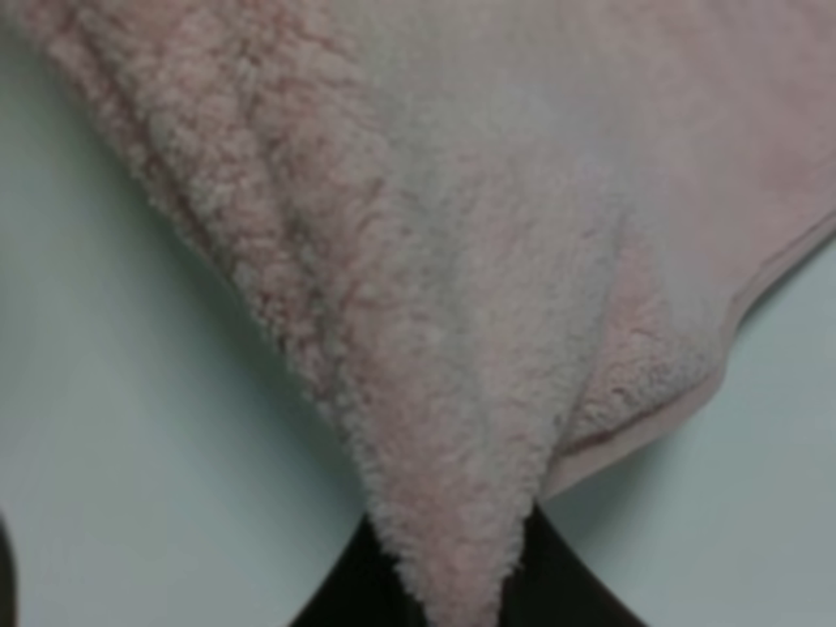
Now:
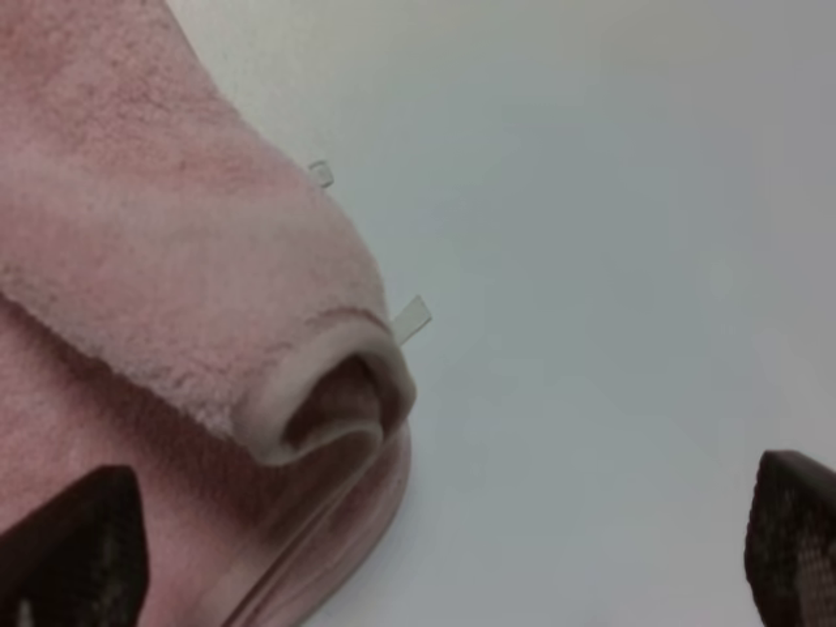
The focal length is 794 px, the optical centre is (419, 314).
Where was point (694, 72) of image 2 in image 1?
out of view
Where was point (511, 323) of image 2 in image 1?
out of view
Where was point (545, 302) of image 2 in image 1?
out of view
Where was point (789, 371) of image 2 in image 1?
out of view
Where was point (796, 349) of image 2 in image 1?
out of view
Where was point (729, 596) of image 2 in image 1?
out of view
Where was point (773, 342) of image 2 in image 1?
out of view
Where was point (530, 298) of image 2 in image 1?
out of view
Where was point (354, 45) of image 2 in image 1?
out of view
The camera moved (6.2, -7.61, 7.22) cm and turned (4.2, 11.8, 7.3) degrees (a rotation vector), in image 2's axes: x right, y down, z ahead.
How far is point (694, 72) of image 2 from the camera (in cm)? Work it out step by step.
In image 1: out of view, so can't triangulate
Depth ≈ 25.8 cm
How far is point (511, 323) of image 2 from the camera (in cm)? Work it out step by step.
In image 1: out of view, so can't triangulate
Depth ≈ 22.9 cm
